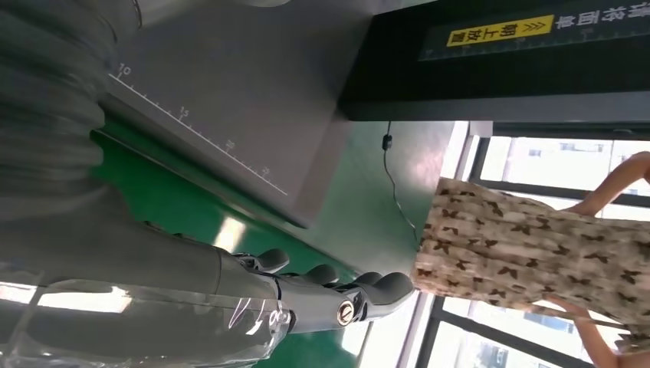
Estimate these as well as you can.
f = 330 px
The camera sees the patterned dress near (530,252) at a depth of 73 cm.
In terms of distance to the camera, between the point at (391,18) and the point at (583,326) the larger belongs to the point at (583,326).
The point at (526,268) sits 74 cm from the camera.
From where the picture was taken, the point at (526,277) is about 74 cm away.
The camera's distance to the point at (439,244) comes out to 82 cm.
